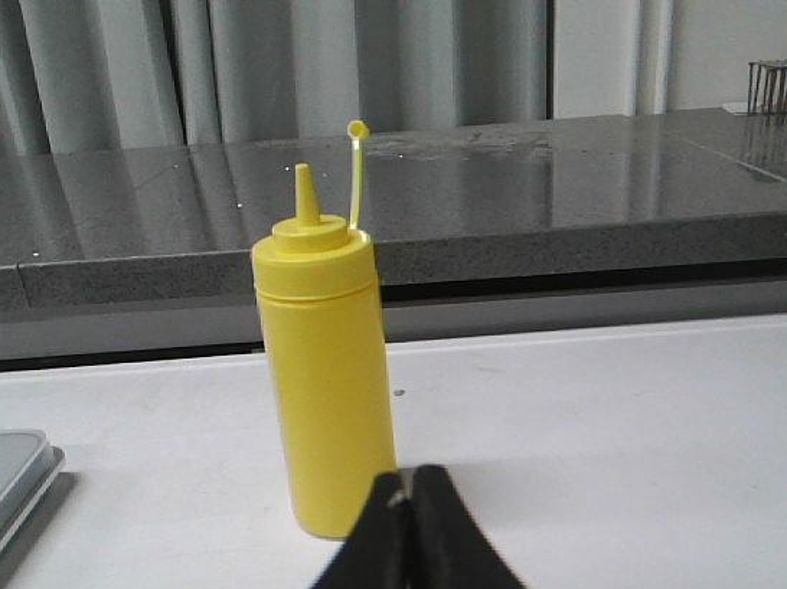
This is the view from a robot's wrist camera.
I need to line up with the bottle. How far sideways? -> left: 4.8 centimetres
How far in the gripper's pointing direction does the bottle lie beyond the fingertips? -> 22.1 centimetres
